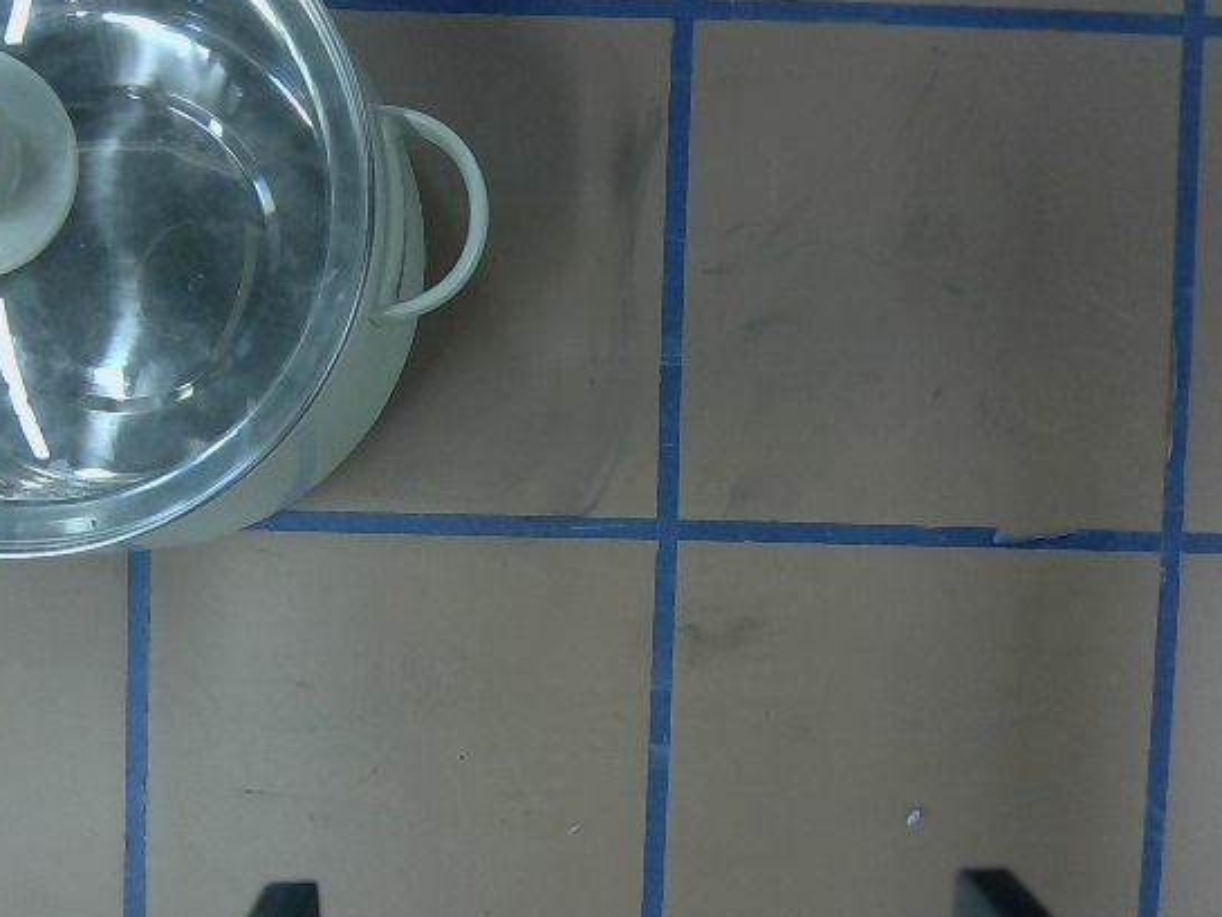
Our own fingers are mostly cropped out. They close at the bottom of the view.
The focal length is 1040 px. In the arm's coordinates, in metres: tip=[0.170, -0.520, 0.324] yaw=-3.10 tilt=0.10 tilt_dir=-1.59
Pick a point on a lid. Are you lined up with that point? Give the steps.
Lid: pixel (169, 310)
Going straight down, the gripper lands at: (577, 642)
Error right in the image ≈ -0.149 m
Error up in the image ≈ 0.135 m
Image right, in the arm's axes = (cos(yaw), sin(yaw)) = (cos(-3.10), sin(-3.10)) = (-0.999, -0.042)
Image up, in the arm's axes = (-sin(yaw), cos(yaw)) = (0.042, -0.999)
Move = error right · image right + error up · image up = -0.149 · (-0.999, -0.042) + 0.135 · (0.042, -0.999) = (0.155, -0.129) m
Target = tip + move = (0.170, -0.520) + (0.155, -0.129) = (0.325, -0.649) m
Length of the move = √(0.155² + (-0.129)²) = 0.202 m
Lined up (within 0.02 m)? 0.202 ≥ 0.02, so no
